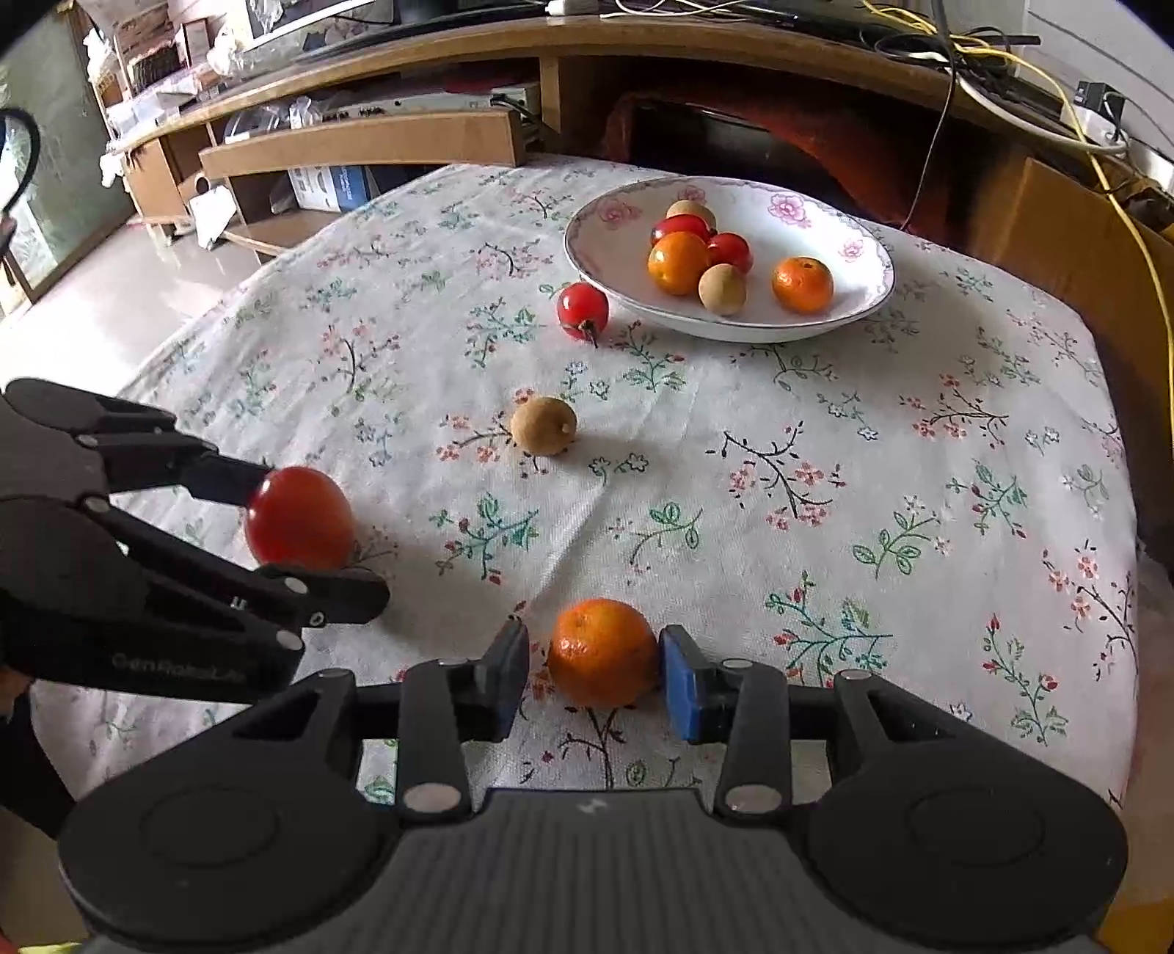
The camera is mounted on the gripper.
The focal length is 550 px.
Question: To make the tomato at (299,521) bump the small yellow-brown fruit at (544,425) by a sideways shove, should the shove go leftward or rightward, as the camera sees it?
Answer: rightward

Question: From the camera's view, can you rule out the small yellow-brown fruit at (544,425) being to the left of the tomato at (299,521)?
Answer: yes

